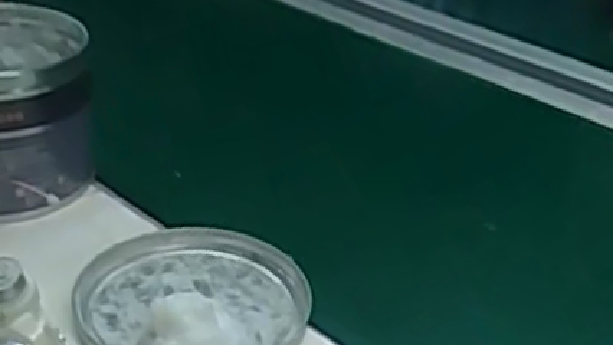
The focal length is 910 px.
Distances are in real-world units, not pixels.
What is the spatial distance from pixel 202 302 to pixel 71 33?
0.225 metres

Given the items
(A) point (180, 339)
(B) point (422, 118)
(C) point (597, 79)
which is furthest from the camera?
(B) point (422, 118)

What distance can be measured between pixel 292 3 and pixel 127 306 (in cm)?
52.6

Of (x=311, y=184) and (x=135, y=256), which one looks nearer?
(x=135, y=256)

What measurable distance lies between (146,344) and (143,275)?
59 millimetres

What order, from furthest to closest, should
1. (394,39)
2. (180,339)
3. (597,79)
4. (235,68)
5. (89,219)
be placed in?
(235,68), (394,39), (597,79), (89,219), (180,339)

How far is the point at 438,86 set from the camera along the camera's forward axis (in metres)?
1.122

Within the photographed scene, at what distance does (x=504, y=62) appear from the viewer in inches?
35.40

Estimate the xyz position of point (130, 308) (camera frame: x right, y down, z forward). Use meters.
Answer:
(-0.098, 0.076, 0.503)

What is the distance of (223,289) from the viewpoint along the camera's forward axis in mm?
522

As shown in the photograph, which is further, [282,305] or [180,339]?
[282,305]

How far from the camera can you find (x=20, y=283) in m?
0.475

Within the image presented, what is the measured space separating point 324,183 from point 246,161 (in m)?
0.126

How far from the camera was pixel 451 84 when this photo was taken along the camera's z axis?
43.66 inches

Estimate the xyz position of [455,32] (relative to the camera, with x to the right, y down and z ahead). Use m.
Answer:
(0.152, -0.143, 0.938)

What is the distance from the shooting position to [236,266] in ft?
1.778

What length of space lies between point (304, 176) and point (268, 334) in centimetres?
96.2

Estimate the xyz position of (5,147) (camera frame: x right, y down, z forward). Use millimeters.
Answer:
(-182, -15, 541)

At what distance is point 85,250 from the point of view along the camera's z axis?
0.527m

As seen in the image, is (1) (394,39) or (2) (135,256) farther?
(1) (394,39)

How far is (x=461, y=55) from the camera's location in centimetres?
88.1

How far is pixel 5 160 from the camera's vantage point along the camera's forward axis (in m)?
0.547

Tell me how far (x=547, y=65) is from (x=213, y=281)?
47.4cm
